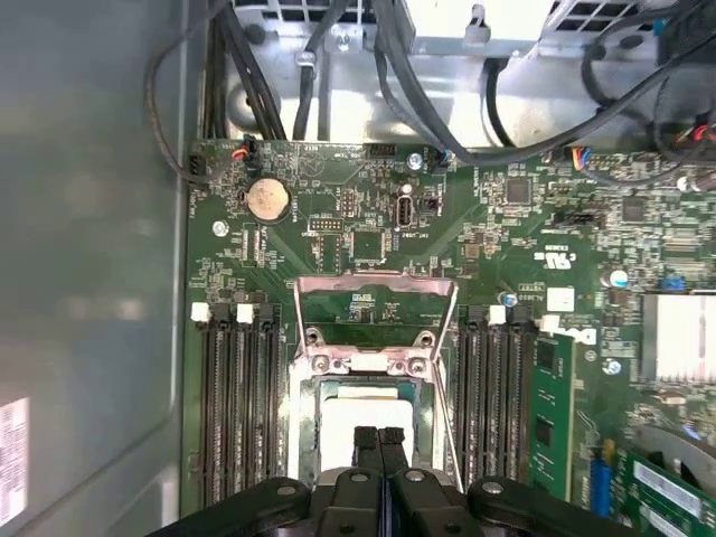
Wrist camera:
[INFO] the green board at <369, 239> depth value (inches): 9
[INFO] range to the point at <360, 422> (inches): 8
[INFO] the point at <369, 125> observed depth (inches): 9
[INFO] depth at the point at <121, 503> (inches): 7
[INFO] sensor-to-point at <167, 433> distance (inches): 8
